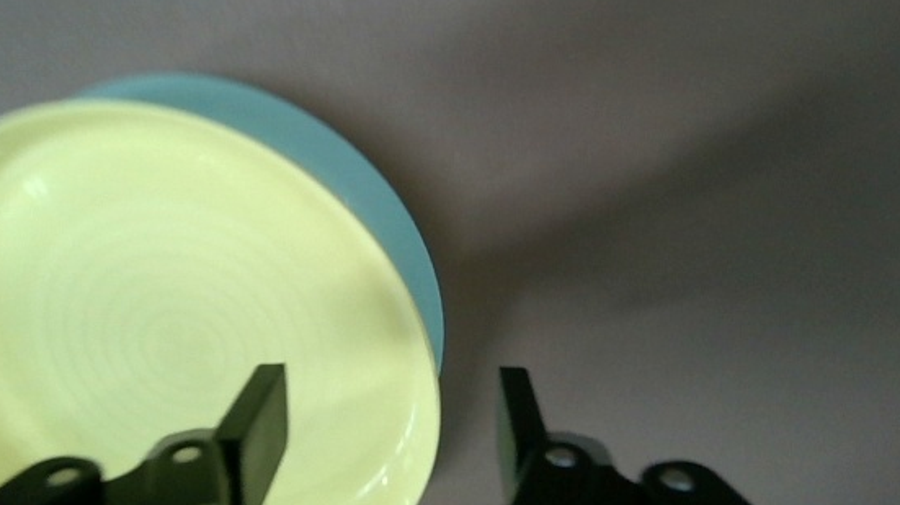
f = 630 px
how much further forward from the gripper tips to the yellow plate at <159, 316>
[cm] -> About 7.2 centimeters.
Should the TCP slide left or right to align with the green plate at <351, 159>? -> Left!
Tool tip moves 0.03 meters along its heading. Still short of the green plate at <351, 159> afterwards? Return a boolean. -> True
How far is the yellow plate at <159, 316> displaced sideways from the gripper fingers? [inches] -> From here, 3.6 inches left.
